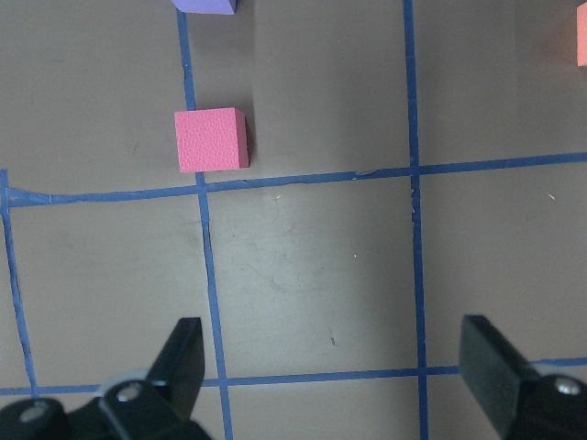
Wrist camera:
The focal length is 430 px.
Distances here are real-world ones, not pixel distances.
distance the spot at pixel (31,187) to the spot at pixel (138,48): 0.204 m.
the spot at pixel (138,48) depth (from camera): 0.469 m.
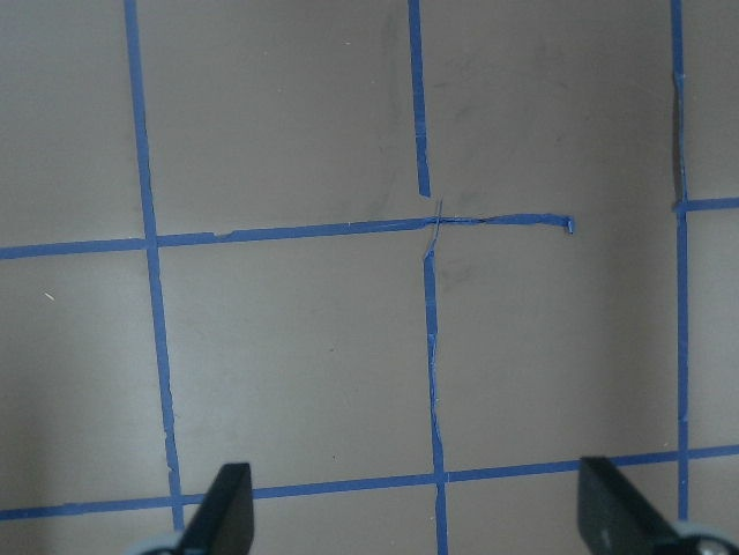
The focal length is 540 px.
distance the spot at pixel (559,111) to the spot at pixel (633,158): 0.082 m.
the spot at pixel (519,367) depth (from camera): 0.504 m.
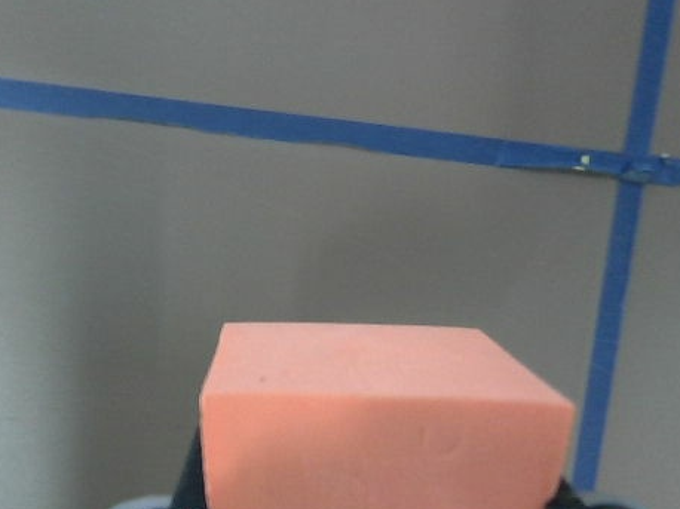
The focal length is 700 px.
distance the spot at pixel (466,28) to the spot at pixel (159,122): 0.113 m.
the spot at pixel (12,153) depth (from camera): 0.238 m.
